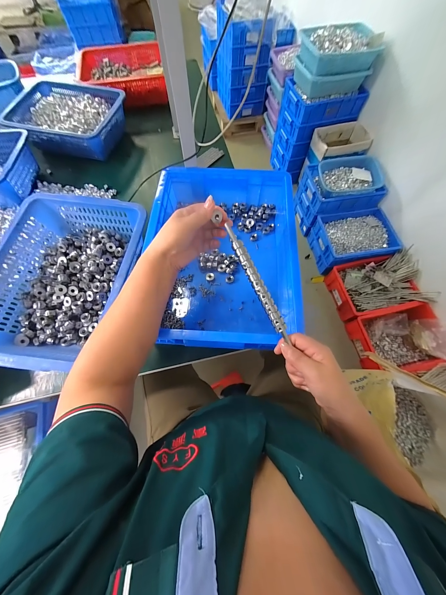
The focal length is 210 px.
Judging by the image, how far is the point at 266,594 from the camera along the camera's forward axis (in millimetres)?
129

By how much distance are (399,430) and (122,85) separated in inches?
60.18

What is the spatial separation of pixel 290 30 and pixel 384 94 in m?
1.13

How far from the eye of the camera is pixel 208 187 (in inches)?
21.61

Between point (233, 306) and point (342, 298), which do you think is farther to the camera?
point (342, 298)

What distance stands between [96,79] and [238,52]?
137.4cm

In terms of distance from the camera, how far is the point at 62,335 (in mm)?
453

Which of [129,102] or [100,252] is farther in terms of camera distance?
[129,102]

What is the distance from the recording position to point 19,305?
0.46m

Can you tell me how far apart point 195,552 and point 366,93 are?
2079mm

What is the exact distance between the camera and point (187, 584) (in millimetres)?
126

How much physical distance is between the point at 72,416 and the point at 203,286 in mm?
330

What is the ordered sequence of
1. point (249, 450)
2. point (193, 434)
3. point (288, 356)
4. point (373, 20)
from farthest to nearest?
point (373, 20) > point (288, 356) > point (193, 434) > point (249, 450)

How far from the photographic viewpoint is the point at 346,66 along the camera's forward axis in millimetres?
1159

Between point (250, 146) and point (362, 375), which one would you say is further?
point (250, 146)

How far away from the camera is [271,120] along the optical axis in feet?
5.56

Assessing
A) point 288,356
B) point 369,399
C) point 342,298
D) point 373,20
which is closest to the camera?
point 288,356

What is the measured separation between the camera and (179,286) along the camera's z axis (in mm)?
499

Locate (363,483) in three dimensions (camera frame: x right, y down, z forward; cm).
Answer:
(14.1, 18.7, 21.3)

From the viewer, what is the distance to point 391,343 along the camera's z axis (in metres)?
1.22

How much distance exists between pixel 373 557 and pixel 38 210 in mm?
718

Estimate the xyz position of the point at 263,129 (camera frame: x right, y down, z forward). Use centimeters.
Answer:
(35.1, -145.2, 183.3)

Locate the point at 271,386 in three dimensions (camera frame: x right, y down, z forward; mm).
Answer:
(141, 259, 615)
